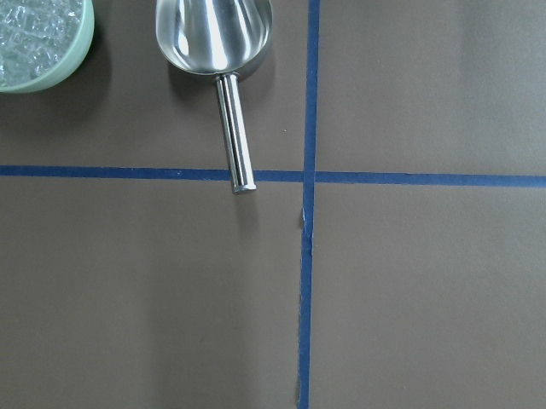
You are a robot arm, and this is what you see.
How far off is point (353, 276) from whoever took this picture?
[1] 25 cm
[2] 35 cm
[2] 35 cm

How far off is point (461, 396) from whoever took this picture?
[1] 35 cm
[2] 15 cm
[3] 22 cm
[1] 35 cm

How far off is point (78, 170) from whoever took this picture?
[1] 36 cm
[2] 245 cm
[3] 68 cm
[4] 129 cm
[1] 36 cm

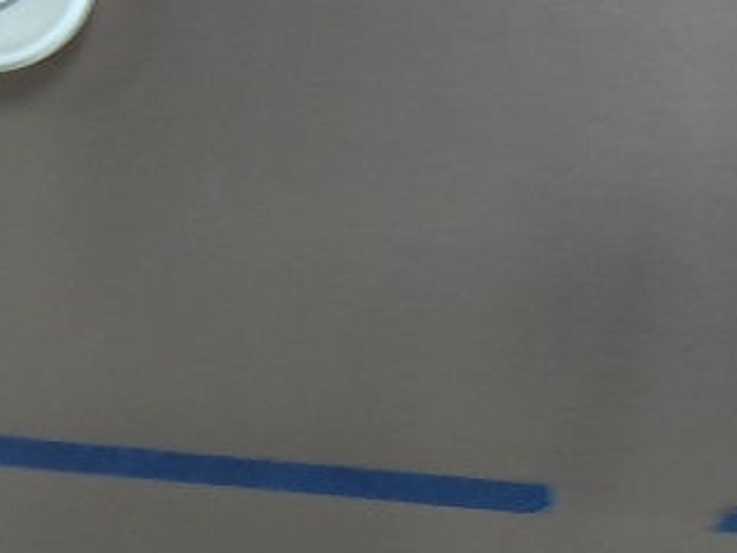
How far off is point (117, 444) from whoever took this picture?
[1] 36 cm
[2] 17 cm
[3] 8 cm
[1] 36 cm

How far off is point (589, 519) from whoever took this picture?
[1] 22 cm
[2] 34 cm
[2] 34 cm

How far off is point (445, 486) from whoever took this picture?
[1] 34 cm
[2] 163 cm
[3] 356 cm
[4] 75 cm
[1] 34 cm

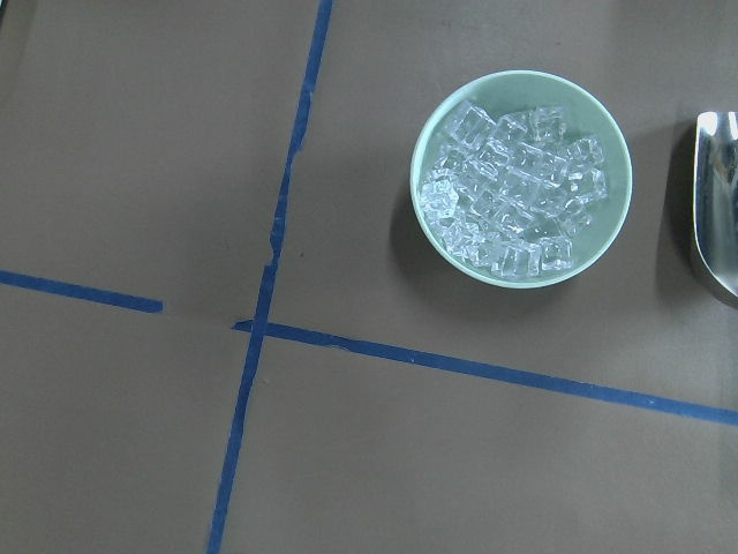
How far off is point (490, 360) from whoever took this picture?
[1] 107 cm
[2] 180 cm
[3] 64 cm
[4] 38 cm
[4] 38 cm

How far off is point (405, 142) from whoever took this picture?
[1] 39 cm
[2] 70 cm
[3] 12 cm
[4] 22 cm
[1] 39 cm

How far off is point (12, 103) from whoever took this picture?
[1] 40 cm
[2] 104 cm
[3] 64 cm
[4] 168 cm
[1] 40 cm

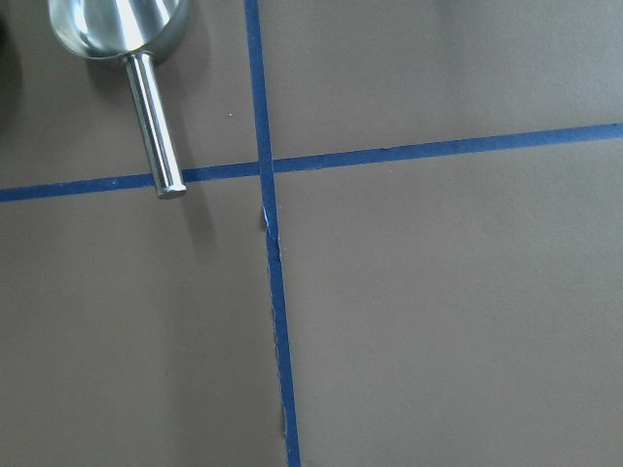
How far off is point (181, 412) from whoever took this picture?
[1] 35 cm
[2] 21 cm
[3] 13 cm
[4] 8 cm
[1] 35 cm

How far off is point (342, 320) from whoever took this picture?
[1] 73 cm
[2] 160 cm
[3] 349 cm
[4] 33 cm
[4] 33 cm

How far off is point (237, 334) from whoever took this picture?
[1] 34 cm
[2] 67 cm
[1] 34 cm

